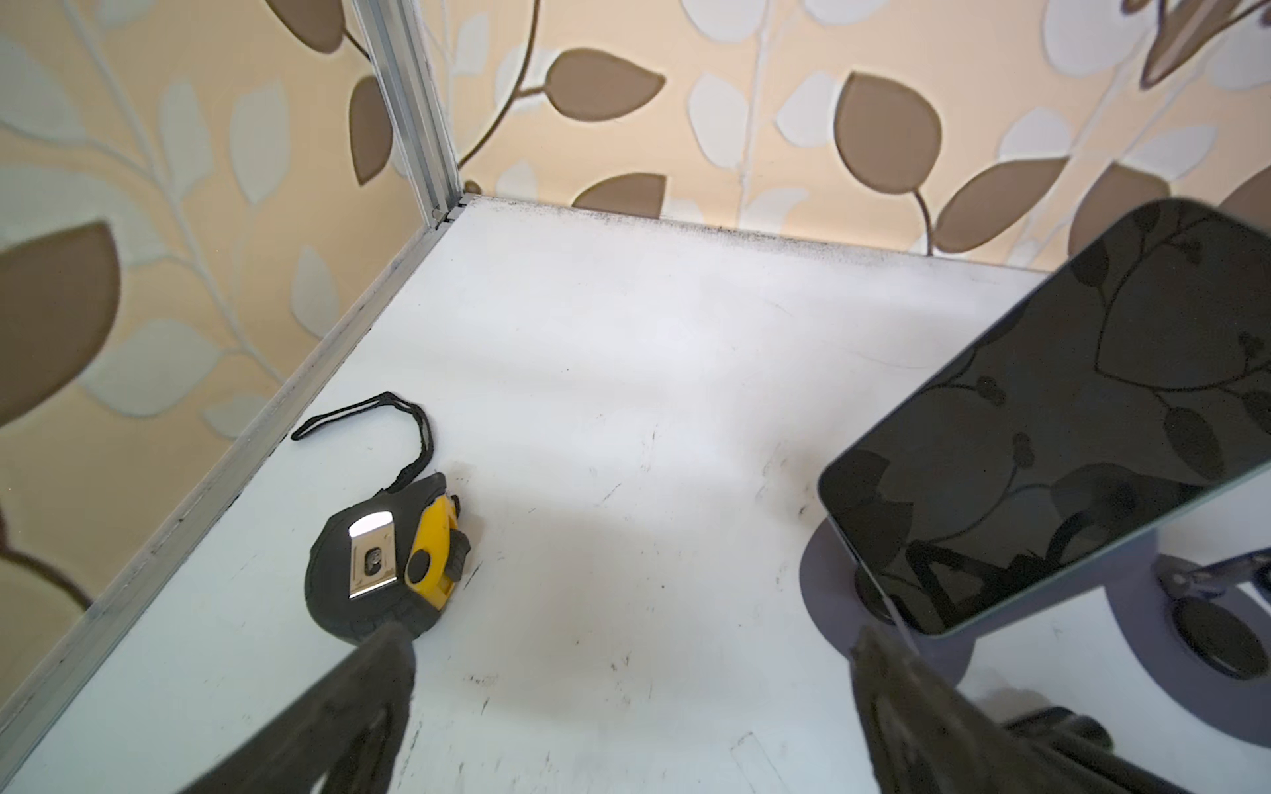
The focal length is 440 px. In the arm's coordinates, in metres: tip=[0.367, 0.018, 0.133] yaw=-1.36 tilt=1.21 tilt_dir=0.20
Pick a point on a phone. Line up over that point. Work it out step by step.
Phone: at (1073, 425)
Going straight down, the gripper lands at: (618, 742)
Offset right in the image ≈ 0.144 m
Offset up in the image ≈ 0.063 m
Image right, in the arm's axes = (cos(yaw), sin(yaw)) = (cos(-1.36), sin(-1.36)) = (0.209, -0.978)
Image up, in the arm's axes = (-sin(yaw), cos(yaw)) = (0.978, 0.209)
Move = offset right · image right + offset up · image up = 0.144 · (0.209, -0.978) + 0.063 · (0.978, 0.209) = (0.092, -0.128) m
New position = tip + move = (0.367, 0.018) + (0.092, -0.128) = (0.459, -0.110) m
Length of the move = √(0.092² + (-0.128)²) = 0.158 m
Already lined up (within 0.02 m)? 0.158 ≥ 0.02, so no
